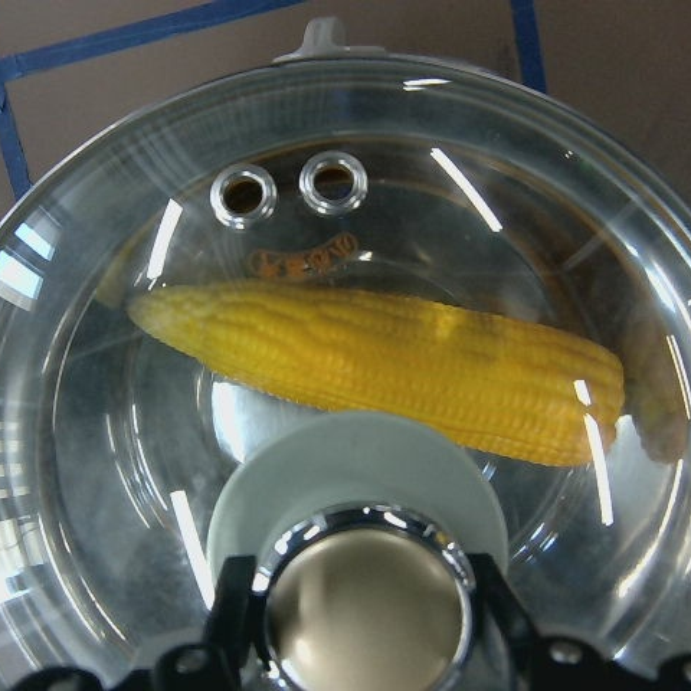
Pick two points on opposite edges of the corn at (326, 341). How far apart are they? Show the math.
Real span ≈ 16.7 cm
Endpoints: (141, 295), (619, 414)
Span in the image = √((619 − 141)² + (414 − 295)²) = 493 px
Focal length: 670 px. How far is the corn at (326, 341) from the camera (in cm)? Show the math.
Depth = focal length × real span ÷ span in the image = 670 × 16.7 ÷ 493 = 22.7 cm
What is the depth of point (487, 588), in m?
0.138
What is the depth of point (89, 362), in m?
0.221
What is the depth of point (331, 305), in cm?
23.0
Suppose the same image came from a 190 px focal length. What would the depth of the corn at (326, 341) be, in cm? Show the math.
Depth = focal length × real span ÷ span in the image = 190 × 16.7 ÷ 493 = 6.4 cm
